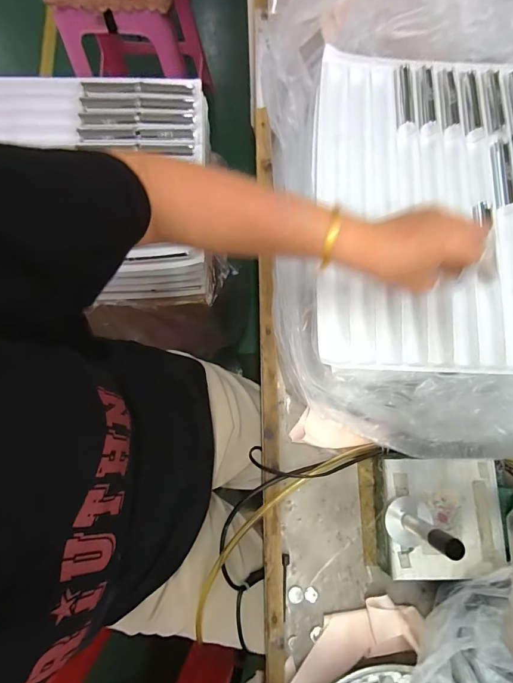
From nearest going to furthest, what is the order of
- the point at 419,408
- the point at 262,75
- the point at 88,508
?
the point at 88,508 → the point at 419,408 → the point at 262,75

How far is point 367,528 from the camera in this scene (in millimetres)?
389

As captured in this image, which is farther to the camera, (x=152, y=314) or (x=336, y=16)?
(x=152, y=314)

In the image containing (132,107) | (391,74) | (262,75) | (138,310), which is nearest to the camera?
(391,74)

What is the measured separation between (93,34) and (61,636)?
1217 mm

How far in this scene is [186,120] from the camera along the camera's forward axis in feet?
1.98

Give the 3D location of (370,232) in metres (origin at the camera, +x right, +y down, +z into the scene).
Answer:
(0.099, -0.090, 0.305)

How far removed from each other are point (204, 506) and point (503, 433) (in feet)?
1.12

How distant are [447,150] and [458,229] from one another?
0.25 meters

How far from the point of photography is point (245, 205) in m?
0.31

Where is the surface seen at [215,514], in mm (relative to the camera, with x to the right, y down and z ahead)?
(-62, 270, 518)

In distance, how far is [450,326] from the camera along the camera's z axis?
398 mm

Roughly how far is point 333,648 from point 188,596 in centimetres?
19.4

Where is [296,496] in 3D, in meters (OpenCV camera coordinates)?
(0.050, 0.191, 0.404)

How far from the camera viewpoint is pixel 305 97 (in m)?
0.53

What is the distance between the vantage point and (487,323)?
1.301 ft

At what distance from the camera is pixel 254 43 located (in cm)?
60.5

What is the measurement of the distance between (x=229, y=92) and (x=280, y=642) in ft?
5.26

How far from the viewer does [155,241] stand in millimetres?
374

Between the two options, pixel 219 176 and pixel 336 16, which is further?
pixel 336 16

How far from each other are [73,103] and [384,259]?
0.60m

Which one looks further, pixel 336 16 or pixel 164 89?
pixel 164 89

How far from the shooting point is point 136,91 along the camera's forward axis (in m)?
0.62
